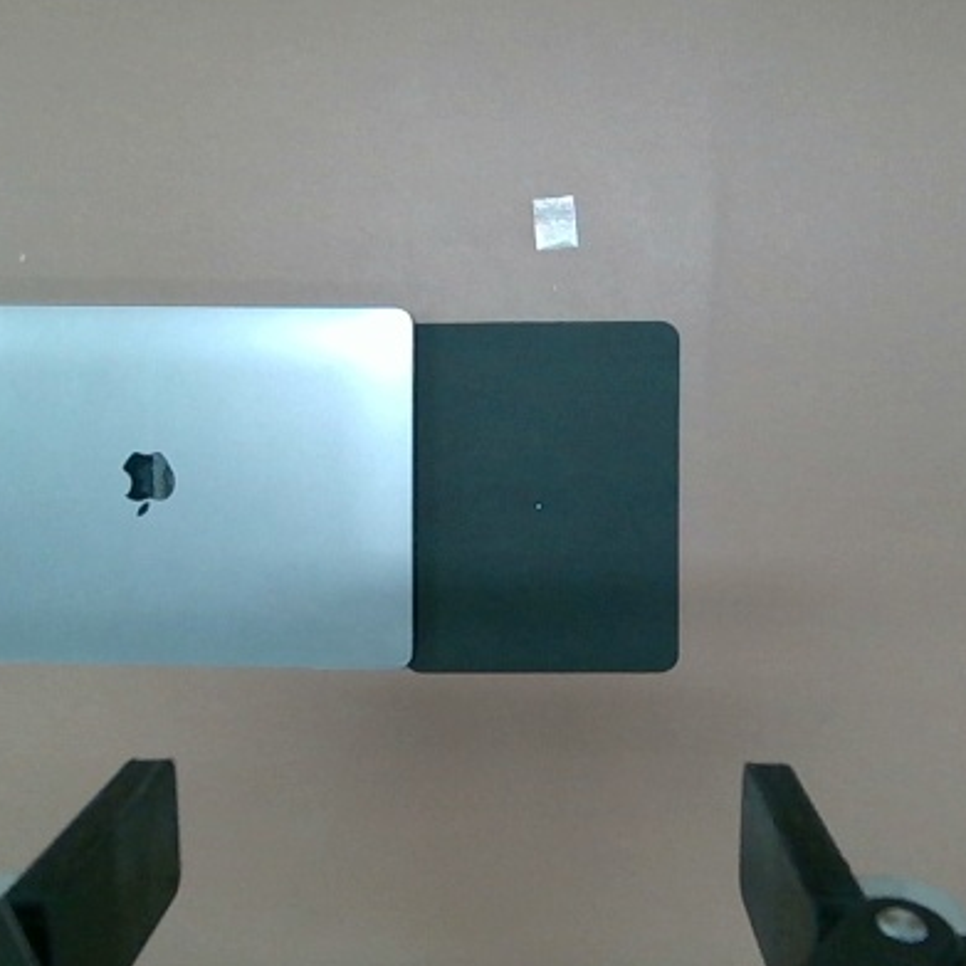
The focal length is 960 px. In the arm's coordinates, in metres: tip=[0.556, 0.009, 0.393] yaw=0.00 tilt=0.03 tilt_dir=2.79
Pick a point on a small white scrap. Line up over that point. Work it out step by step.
Small white scrap: pixel (559, 223)
Where the gripper would land: (526, 478)
Offset right in the image ≈ 0.021 m
Offset up in the image ≈ 0.146 m
Image right, in the arm's axes = (cos(yaw), sin(yaw)) = (cos(0.00), sin(0.00)) = (1.000, 0.000)
Image up, in the arm's axes = (-sin(yaw), cos(yaw)) = (0.000, 1.000)
Move = offset right * image right + offset up * image up = 0.021 * (1.000, 0.000) + 0.146 * (0.000, 1.000) = (0.021, 0.146) m
Target = tip + move = (0.556, 0.009) + (0.021, 0.146) = (0.577, 0.155) m
Length of the move = sqrt(0.021^2 + 0.146^2) = 0.148 m
Lined up to begin with (within 0.02 m)? 0.148 >= 0.02, so no
